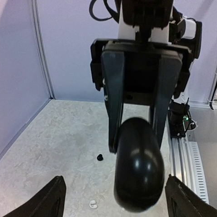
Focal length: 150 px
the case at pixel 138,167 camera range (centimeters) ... 6.0
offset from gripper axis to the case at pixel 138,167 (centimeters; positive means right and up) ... [1.0, 3.8]
